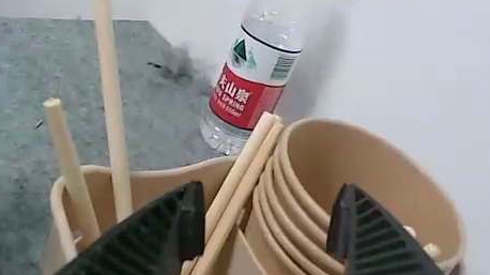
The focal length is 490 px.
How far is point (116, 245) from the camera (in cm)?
9.6
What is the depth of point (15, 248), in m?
0.306
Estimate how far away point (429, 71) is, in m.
0.392
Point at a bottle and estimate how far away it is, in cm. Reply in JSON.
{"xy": [264, 54], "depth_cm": 40.8}
